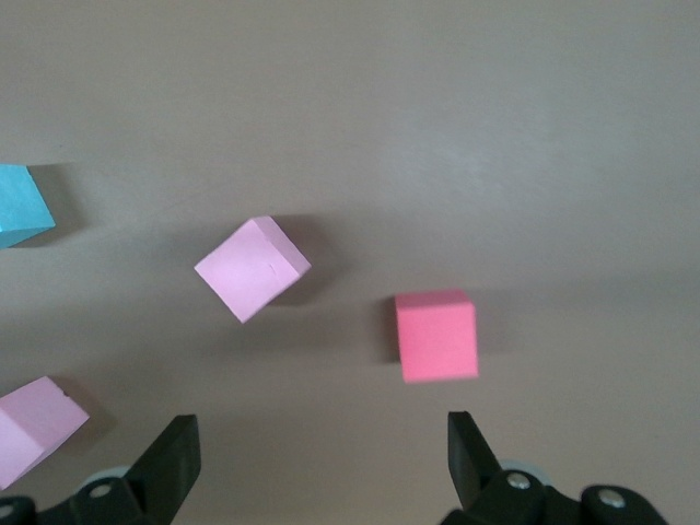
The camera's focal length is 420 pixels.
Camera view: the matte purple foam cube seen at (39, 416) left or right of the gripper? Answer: left
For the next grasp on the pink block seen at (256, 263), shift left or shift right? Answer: left
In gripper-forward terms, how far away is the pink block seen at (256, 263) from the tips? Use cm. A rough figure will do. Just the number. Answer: 17
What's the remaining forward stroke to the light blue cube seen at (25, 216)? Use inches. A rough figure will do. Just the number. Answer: 9
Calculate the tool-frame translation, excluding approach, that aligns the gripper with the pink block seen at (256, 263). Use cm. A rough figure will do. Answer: 6 left, 4 up
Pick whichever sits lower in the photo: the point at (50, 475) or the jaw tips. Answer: the point at (50, 475)
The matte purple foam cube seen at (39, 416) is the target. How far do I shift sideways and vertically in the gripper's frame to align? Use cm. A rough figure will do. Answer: 28 left, 11 down
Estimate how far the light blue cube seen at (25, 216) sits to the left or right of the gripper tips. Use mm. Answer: 277 left
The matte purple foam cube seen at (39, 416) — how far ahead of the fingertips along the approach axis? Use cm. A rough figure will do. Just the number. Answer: 22
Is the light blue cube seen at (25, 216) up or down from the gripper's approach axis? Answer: up
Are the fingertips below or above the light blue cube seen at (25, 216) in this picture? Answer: below
